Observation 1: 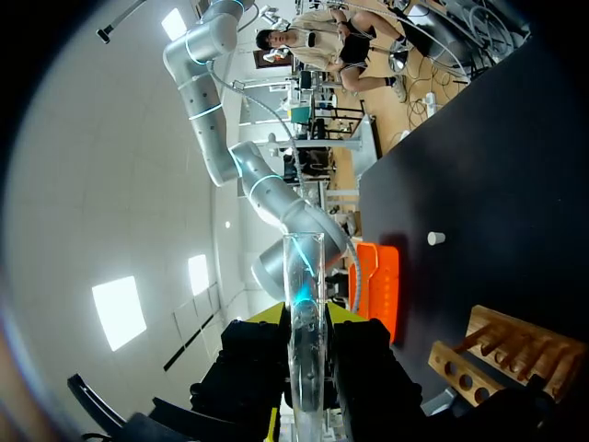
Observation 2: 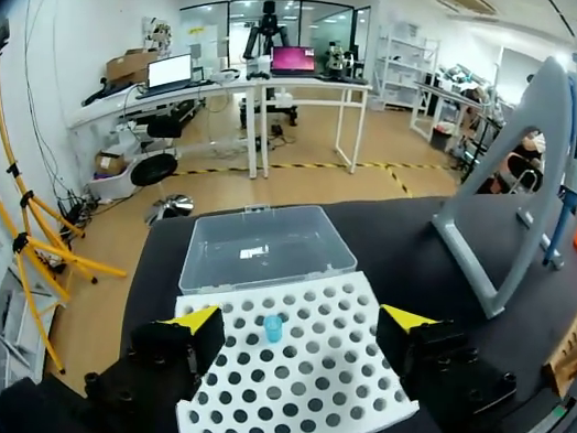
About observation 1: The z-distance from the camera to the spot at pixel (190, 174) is 2.71 m.
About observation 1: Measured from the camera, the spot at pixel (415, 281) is 0.35 m away.
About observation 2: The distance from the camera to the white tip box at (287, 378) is 0.10 m.
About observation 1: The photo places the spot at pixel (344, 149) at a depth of 3.36 m.
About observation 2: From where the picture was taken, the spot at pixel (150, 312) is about 0.18 m away.
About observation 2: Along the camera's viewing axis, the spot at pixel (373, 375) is 0.10 m out.
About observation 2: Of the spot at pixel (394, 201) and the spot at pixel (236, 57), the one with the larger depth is the spot at pixel (236, 57).
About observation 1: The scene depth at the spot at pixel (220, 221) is 3.87 m.
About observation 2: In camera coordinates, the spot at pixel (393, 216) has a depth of 0.30 m.
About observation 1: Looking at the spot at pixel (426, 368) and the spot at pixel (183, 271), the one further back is the spot at pixel (183, 271).
